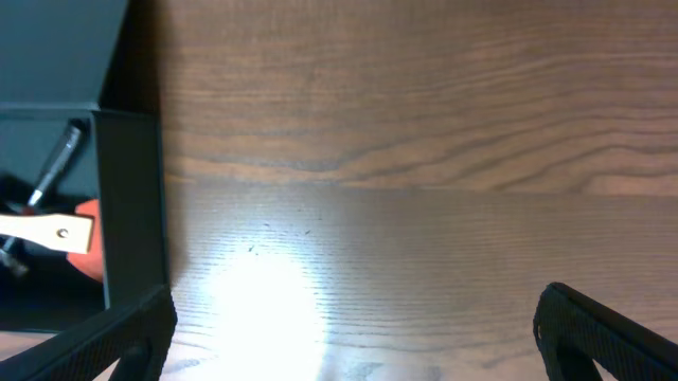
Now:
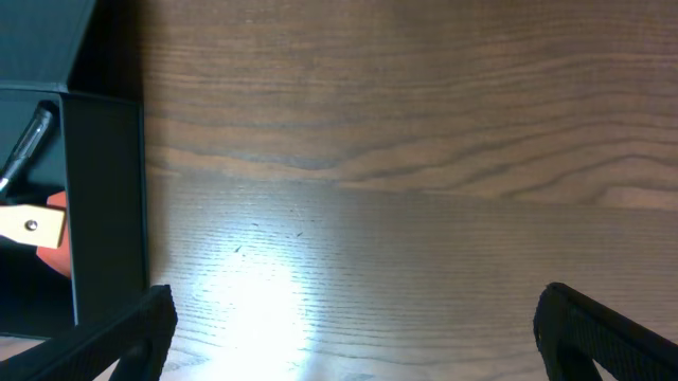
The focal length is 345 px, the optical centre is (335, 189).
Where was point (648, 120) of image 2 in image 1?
[625, 112]
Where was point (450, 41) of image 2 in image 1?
[438, 49]
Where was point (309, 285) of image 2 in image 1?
[319, 279]
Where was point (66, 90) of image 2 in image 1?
[97, 108]
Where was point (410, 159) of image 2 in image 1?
[407, 158]
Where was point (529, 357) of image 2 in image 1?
[528, 340]
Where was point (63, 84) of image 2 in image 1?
[94, 102]
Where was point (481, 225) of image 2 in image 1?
[476, 217]
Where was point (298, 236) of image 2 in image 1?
[306, 234]
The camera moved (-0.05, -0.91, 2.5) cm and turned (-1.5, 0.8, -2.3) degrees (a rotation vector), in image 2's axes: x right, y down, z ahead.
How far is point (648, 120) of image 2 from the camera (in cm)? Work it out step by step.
Same point in image 1: (625, 112)
Lens distortion: small
Corrected for the turn = (625, 112) rotated by (1.5, -0.8, 2.3) degrees = (622, 115)
Shift in x = 622 - 648 = -26 px
Pixels from centre = 622 - 335 = 287 px
Depth = (focal length * move right - pixels from centre * move ahead) / shift = (345 * (-0.05) - 287 * 2.5) / (-26) = (-17.25 - 717.5) / (-26) = -734.75 / (-26) = 28.3 cm
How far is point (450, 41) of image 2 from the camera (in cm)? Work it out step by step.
Same point in image 1: (438, 49)
Lens distortion: small
Corrected for the turn = (438, 49) rotated by (1.5, -0.8, 2.3) degrees = (440, 43)
Shift in x = 440 - 450 = -10 px
Pixels from centre = 440 - 335 = 105 px
Depth = (focal length * move right - pixels from centre * move ahead) / shift = (345 * (-0.05) - 105 * 2.5) / (-10) = (-17.25 - 262.5) / (-10) = -279.75 / (-10) = 28.0 cm
